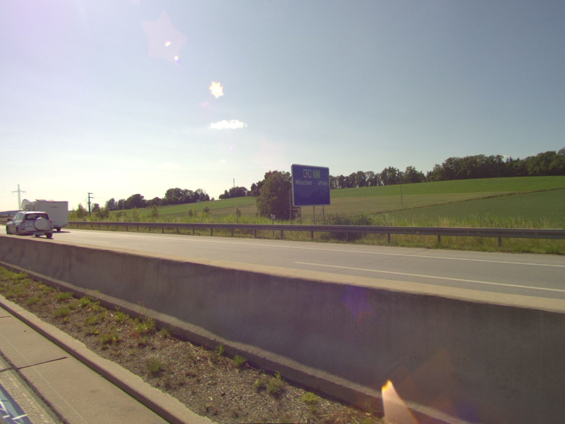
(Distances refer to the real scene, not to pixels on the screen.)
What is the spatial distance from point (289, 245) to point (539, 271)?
9487mm

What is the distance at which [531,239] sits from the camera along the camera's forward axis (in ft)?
44.5

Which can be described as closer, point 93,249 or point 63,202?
point 93,249

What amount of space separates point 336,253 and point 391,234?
5.91 m

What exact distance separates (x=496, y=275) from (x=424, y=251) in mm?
5219

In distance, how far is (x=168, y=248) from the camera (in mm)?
14547

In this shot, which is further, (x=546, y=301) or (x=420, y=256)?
(x=420, y=256)

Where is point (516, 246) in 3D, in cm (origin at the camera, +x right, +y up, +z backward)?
(786, -111, -1214)

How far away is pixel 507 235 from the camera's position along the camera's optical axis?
40.6 ft

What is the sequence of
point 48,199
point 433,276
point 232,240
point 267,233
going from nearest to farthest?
1. point 433,276
2. point 232,240
3. point 267,233
4. point 48,199

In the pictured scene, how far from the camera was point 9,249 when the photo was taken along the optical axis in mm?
9780

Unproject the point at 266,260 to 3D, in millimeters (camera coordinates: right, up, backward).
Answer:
(-467, -1384, -10412)

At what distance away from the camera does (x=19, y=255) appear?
898 cm

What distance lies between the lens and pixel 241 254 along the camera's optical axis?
12109mm

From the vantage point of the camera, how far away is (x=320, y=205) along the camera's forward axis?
22091 mm

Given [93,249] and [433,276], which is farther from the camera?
[93,249]

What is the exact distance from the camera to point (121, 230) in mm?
30951

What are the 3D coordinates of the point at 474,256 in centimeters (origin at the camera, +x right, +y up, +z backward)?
(580, -130, -1085)

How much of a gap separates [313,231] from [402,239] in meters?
4.12

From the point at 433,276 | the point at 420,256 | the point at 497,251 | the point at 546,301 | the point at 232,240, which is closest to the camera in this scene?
the point at 546,301

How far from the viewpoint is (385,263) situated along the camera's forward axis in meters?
9.55

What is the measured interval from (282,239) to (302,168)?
477cm

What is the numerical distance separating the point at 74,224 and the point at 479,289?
68.1 ft
